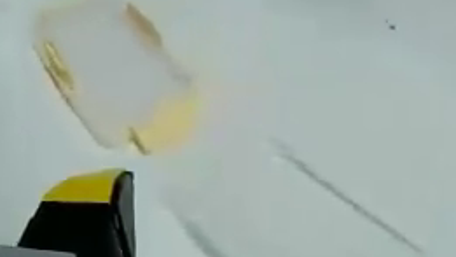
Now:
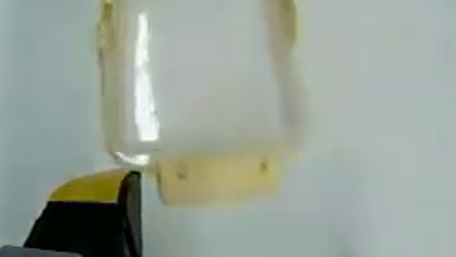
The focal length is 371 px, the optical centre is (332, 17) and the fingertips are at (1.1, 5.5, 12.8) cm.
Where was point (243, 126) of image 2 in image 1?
[160, 97]
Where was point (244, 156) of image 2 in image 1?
[167, 111]
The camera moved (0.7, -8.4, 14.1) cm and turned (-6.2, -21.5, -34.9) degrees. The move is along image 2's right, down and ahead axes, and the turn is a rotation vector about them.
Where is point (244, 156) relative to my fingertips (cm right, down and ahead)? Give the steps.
Match in image 1: (167, 111)
Lens distortion: too large to triangulate
Estimated depth ≈ 17.7 cm
Right of the camera ≈ -4.6 cm
Down from the camera ≈ 7.1 cm
From the fingertips = (right, down, depth) − fingertips = (-4.6, 7.1, 17.7) − (1.1, 5.5, 12.8) = (-5.7, 1.6, 4.9) cm
Is that point where the fingertips would close? no
